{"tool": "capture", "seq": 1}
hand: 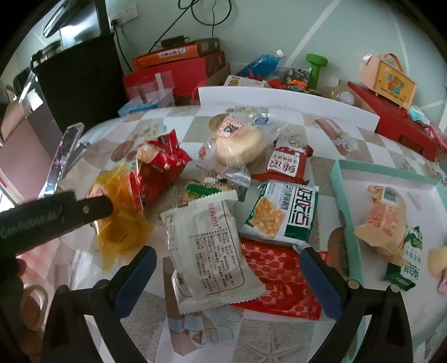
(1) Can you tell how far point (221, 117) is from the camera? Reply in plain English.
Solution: Depth: 26.0 centimetres.
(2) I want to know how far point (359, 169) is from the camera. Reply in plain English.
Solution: 16.5 centimetres or so.
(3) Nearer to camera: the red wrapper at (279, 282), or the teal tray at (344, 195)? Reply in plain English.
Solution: the red wrapper
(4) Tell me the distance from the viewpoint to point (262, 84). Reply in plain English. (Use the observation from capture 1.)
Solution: I'd estimate 37.2 centimetres.
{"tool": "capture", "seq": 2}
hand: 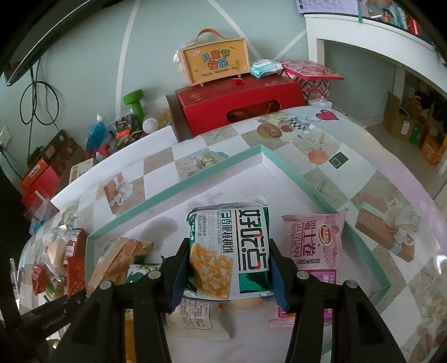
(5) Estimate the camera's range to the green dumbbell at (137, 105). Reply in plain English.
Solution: I'd estimate 44.7 centimetres.
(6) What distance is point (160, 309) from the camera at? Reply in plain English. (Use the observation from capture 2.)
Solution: I'd say 6.1 centimetres.
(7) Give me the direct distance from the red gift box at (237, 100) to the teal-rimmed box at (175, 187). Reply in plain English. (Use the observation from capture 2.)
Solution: Approximately 27.9 centimetres.
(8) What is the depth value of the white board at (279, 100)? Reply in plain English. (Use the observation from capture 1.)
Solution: The camera is 28.2 centimetres from the white board at (279, 100).
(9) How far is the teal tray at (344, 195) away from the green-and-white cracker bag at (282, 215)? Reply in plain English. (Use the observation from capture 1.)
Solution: I get 7.0 centimetres.
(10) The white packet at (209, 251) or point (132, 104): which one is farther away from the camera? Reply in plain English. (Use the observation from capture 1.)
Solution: Point (132, 104), I'd say.
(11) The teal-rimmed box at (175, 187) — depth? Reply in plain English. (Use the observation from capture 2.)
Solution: I'd estimate 21.1 centimetres.
